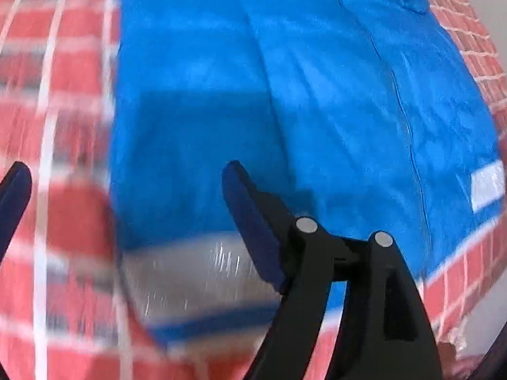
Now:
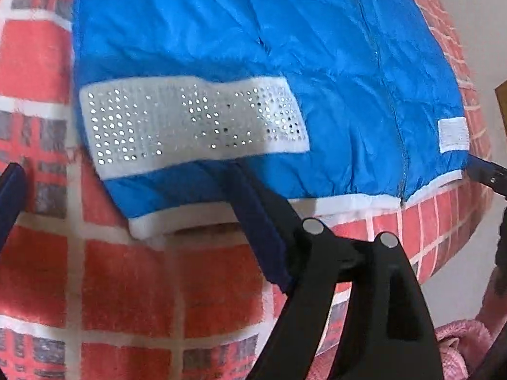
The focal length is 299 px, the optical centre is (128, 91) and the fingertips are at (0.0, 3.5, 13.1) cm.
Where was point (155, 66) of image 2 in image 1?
[188, 230]
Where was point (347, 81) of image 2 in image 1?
[373, 194]
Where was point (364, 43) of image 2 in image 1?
[396, 139]
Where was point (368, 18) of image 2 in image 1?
[402, 96]
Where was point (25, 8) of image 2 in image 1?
[66, 162]
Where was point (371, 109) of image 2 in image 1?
[394, 218]
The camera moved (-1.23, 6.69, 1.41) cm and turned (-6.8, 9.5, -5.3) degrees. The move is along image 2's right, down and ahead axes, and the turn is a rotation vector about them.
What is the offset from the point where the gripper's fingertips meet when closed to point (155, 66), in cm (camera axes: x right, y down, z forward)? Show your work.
Same point in image 1: (188, 230)
Lens distortion: too large to triangulate
Depth by eye: about 13.6 cm
Right of the camera = (x - centre x) * depth / focal length = (155 - 128) * 13.6 / 299 = 1.2 cm
Down from the camera = (y - centre y) * depth / focal length = (66 - 91) * 13.6 / 299 = -1.1 cm
From the fingertips = (right, down, depth) - fingertips = (1.2, -1.1, 13.6) - (0.0, 3.5, 13.1) = (1.2, -4.6, 0.5) cm
Between the fingers? no
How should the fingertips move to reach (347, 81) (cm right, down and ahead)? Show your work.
Same point in image 1: (373, 194)
Lens distortion: too large to triangulate
Depth by eye: about 15.2 cm
Right of the camera: about 13.9 cm
Down from the camera: about -0.7 cm
From the fingertips = (right, down, depth) - fingertips = (13.9, -0.7, 15.2) - (0.0, 3.5, 13.1) = (13.9, -4.2, 2.1) cm
Between the fingers? no
